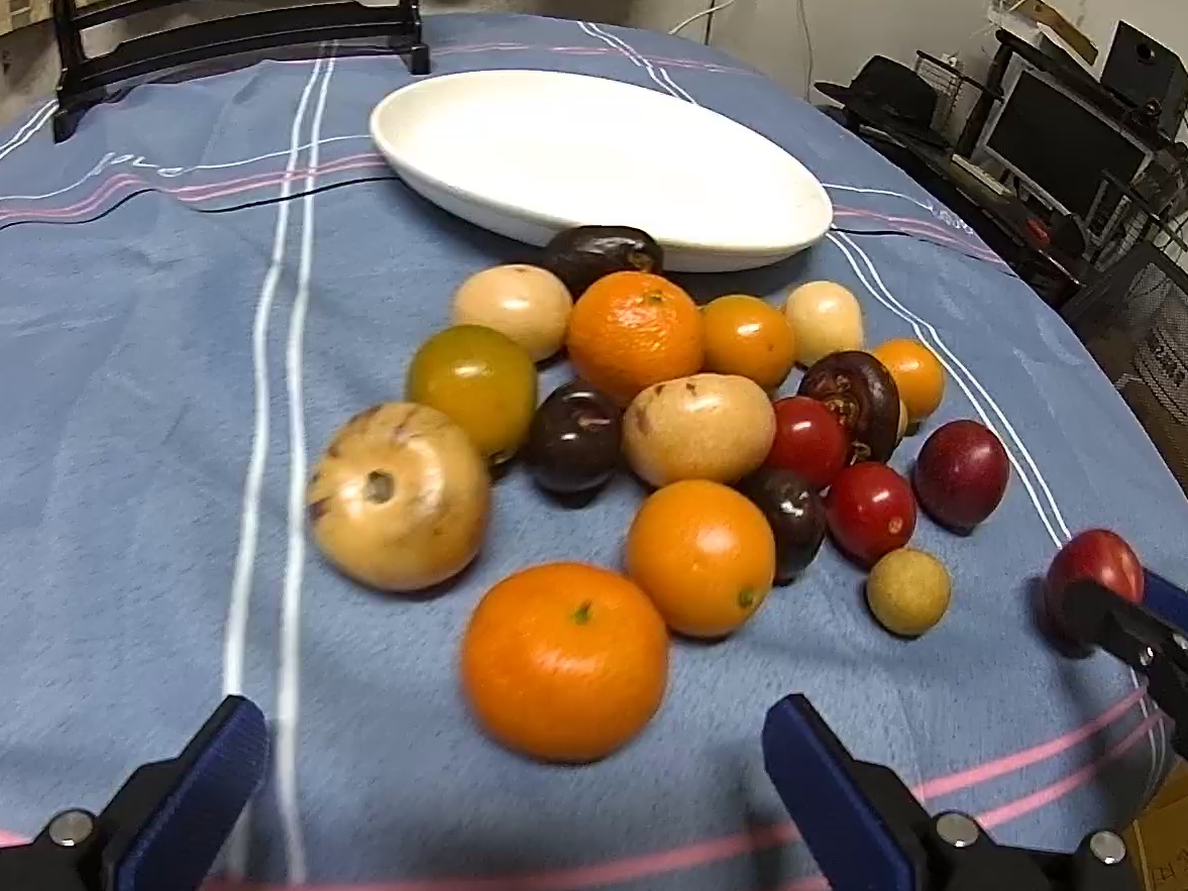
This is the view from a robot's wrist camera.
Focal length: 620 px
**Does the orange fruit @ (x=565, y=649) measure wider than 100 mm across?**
no

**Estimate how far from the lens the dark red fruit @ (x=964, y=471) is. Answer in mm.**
The depth is 174 mm.

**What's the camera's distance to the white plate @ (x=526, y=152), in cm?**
I'd estimate 31.7 cm.

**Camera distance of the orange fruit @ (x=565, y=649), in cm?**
That's 11.7 cm.

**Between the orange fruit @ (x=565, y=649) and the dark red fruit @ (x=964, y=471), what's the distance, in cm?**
Just about 16.3 cm.

